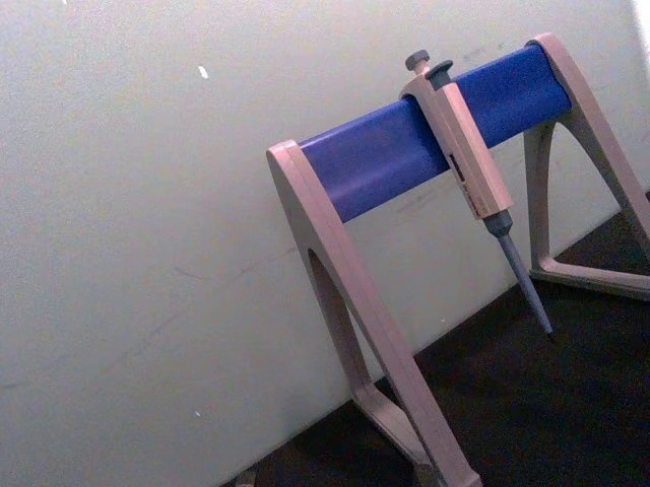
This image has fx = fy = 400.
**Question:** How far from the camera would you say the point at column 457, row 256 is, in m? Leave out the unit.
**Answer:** 0.55

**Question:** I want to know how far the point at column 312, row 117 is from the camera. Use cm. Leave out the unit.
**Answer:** 46

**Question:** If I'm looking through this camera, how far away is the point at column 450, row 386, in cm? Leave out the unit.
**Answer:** 44

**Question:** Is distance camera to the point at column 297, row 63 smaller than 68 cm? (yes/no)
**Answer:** Yes.

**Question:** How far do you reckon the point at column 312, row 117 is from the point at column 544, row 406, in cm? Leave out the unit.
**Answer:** 38

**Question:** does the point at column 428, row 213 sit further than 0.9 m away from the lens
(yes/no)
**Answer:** No.

